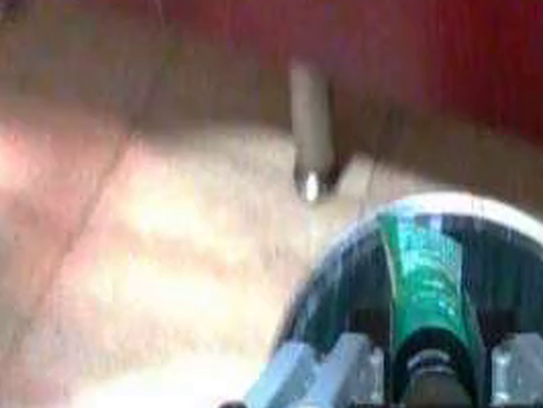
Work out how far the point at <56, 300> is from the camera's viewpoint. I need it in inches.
Around 32 inches
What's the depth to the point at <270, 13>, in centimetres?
Around 61 centimetres
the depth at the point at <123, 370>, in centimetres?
Around 76 centimetres
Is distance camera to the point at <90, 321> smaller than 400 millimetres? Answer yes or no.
No
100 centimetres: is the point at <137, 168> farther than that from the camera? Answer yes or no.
No
